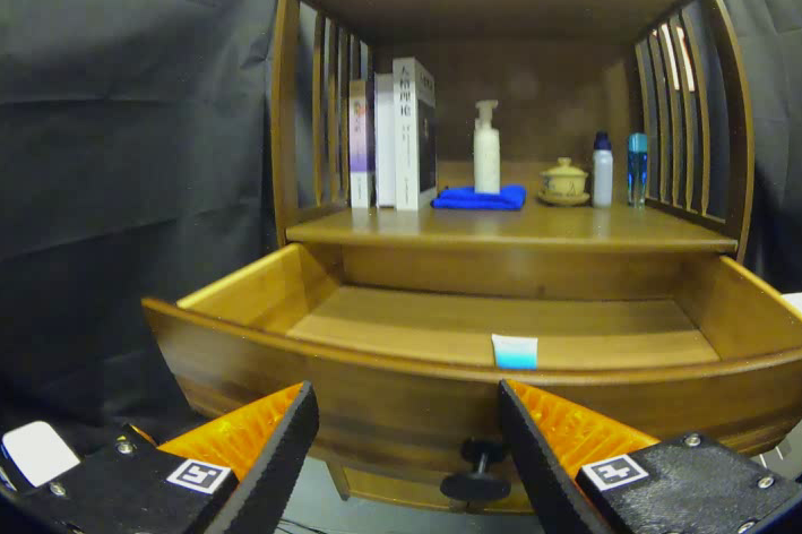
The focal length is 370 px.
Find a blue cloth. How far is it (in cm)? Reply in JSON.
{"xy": [456, 198], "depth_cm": 57.7}
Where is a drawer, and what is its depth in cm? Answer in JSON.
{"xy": [688, 354], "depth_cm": 27.6}
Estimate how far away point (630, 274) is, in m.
0.412
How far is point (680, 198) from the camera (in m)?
0.456
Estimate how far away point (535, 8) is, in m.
0.443
